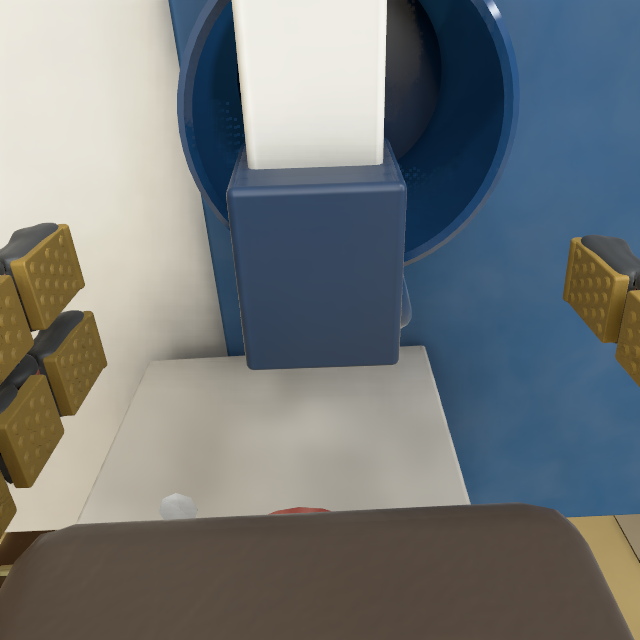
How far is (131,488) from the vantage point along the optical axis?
227 millimetres

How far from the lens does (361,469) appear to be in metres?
0.228

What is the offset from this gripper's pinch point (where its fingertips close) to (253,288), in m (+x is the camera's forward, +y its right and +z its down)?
(-0.024, -0.017, 0.003)

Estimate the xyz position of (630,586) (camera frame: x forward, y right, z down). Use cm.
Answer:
(100.7, 51.7, 44.3)

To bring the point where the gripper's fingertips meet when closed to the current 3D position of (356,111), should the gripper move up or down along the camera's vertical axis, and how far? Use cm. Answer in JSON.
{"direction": "up", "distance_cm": 3.6}

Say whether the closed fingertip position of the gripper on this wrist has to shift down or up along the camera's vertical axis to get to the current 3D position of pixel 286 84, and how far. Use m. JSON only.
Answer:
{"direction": "up", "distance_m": 0.041}

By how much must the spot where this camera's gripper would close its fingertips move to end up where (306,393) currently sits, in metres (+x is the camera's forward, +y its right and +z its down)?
(0.104, -0.007, 0.044)

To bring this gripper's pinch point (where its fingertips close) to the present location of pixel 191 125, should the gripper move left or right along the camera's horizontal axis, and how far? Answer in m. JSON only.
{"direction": "left", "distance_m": 0.036}

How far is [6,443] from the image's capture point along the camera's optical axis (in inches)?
5.08

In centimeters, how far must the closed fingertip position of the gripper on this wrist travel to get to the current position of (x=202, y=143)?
5.3

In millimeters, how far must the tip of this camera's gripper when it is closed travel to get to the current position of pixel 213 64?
76

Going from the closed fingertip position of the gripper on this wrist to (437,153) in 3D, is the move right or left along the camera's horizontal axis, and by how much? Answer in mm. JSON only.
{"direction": "right", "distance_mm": 41}

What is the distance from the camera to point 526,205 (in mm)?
268

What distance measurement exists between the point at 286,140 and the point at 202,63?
0.146 feet

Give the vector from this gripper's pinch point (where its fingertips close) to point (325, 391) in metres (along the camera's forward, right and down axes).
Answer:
(0.104, 0.001, 0.043)

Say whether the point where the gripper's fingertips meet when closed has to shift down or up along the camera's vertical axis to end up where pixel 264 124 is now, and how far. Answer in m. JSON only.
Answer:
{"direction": "up", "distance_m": 0.033}

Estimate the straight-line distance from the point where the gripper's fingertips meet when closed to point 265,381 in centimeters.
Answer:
12.4

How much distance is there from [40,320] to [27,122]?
166 millimetres

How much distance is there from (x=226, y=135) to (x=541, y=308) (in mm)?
174

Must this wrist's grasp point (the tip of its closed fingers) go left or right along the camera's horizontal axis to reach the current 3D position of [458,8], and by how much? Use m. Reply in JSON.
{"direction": "right", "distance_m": 0.038}
